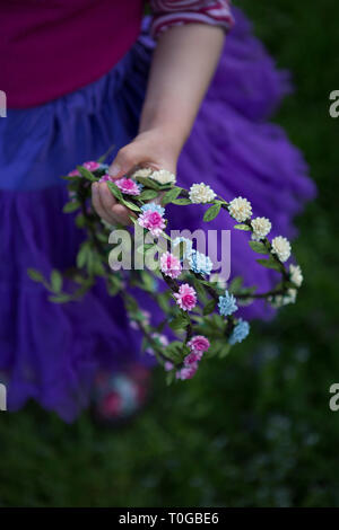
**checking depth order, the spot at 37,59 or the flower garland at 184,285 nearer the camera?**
The flower garland at 184,285.

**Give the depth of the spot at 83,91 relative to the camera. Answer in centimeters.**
83 cm.

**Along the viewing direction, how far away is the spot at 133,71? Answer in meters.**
0.88 m.

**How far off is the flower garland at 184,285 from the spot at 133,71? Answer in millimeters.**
334 mm.

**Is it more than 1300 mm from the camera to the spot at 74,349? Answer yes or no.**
No.

